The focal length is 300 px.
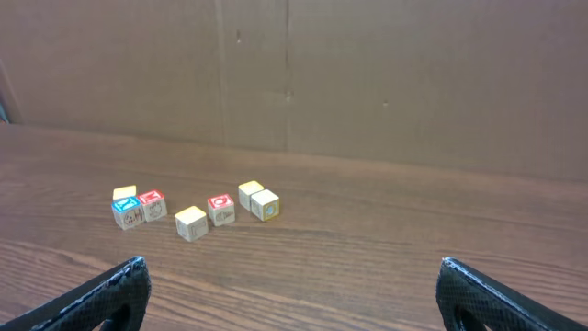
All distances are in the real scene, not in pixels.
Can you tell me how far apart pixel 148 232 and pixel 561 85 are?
0.687 m

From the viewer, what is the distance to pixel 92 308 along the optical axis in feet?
0.225

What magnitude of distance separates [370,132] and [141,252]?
17.75 inches

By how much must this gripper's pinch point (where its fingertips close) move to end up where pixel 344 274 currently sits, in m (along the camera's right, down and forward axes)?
(0.061, 0.091, 0.244)

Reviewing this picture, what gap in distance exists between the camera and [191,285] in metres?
0.323

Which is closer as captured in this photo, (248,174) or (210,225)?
(210,225)

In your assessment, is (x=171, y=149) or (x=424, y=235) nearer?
(x=424, y=235)

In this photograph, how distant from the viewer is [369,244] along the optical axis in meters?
0.385

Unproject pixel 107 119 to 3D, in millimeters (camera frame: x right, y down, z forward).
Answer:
(-475, -116, 763)

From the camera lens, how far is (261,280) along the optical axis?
330mm

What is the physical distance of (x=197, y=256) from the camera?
1.188 ft

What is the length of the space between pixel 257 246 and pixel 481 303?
0.328 meters

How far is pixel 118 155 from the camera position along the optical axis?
63.3 centimetres

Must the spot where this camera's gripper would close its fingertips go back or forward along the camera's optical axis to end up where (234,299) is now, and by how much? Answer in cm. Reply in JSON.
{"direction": "forward", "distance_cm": 21.2}

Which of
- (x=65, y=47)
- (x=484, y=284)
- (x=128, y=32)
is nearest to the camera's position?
(x=484, y=284)

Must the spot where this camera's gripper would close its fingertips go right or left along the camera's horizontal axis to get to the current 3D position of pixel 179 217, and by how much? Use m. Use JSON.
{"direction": "left", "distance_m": 0.144}

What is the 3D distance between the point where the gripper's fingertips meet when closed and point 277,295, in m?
0.241

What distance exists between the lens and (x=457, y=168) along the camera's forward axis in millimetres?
586

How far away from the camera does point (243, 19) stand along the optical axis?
573mm

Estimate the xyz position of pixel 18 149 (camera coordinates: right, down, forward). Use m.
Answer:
(-0.613, -0.033, 0.664)

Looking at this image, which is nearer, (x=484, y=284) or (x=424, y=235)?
(x=484, y=284)

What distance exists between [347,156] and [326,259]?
0.312 meters

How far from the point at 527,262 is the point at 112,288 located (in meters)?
0.442

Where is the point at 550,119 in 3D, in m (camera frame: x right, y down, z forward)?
(0.453, -0.077, 0.515)

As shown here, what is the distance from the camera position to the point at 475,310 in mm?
76

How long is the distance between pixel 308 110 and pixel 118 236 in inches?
15.85

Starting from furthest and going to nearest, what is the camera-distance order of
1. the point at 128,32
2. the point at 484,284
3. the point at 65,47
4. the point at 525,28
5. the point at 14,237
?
the point at 65,47, the point at 128,32, the point at 525,28, the point at 14,237, the point at 484,284
